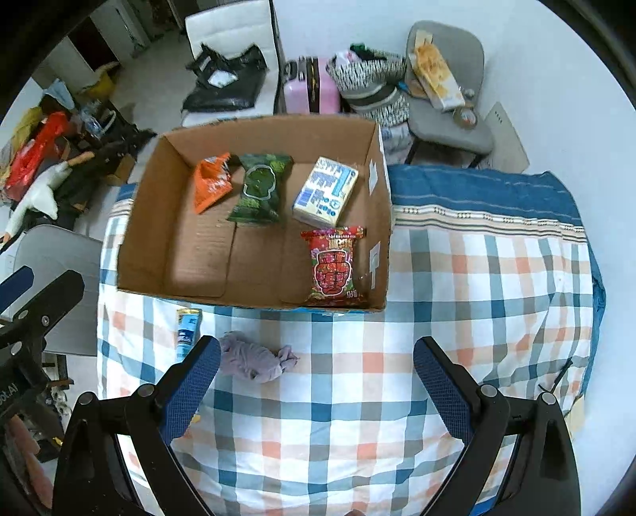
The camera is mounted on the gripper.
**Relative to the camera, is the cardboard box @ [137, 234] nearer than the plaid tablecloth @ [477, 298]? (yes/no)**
Yes

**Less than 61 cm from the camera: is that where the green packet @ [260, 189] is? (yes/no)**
Yes

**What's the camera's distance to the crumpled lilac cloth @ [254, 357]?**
Roughly 28.7 cm

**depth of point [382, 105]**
Roughly 76.3 cm

